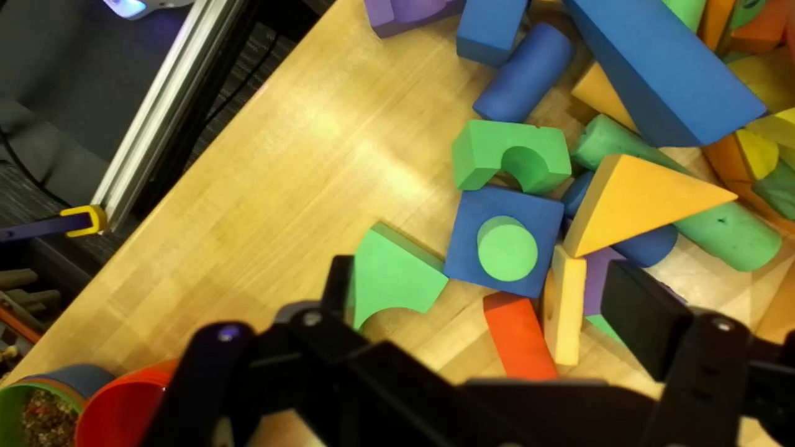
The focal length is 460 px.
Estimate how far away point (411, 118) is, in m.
0.380
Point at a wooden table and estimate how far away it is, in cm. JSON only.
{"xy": [279, 205], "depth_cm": 40.9}
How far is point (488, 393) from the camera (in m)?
0.090
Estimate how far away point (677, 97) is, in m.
0.257
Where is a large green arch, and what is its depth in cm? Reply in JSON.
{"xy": [398, 273], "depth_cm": 36.4}
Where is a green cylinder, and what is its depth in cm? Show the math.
Location: (510, 251)
Edge pixels: (477, 248), (537, 248)
Size in the image = 537 - 477 = 60 px
True size ~ 3.9 cm
Distance from the camera = focal length * true size / size in the image = 460 * 3.9 / 60 = 29.9 cm
